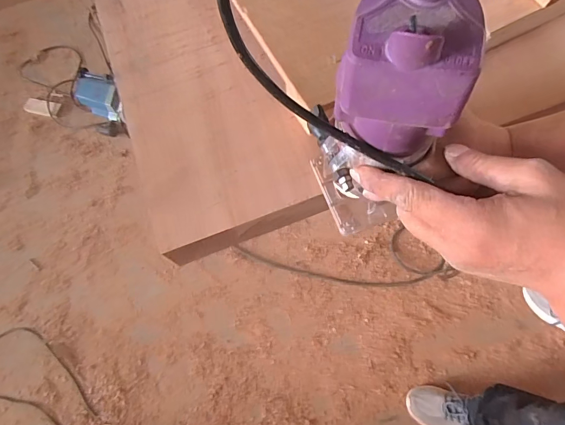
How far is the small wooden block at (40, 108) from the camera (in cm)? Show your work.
Opposite edges: (23, 104), (58, 111)
Real span ≈ 13.1 cm
Span in the image = √((58 − 23)² + (111 − 104)²) = 36 px
Focal length ≈ 380 px
Distance from the camera = focal length × real span / span in the image = 380 × 13.1 / 36 = 138.3 cm
